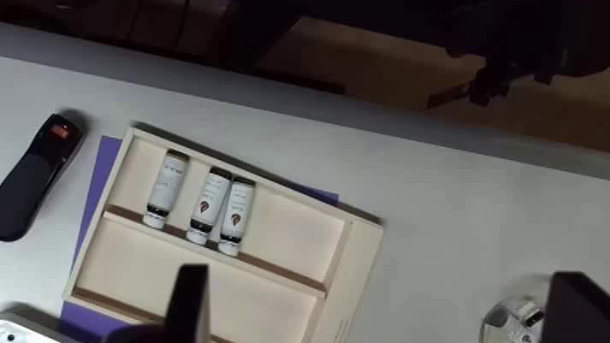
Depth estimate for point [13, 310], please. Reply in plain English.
Looks like 23.1 inches.
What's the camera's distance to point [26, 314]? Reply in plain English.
Roughly 23.3 inches from the viewpoint.
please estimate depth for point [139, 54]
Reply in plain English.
Close to 24.8 inches.
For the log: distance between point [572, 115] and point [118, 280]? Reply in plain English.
Just about 54.0 inches.
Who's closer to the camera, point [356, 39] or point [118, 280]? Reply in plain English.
It looks like point [118, 280] is nearer.
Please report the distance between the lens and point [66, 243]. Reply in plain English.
23.8 inches or so.
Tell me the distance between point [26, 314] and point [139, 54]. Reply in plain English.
roughly 11.1 inches
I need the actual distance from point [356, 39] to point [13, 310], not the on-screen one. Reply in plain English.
I'd say 44.9 inches.
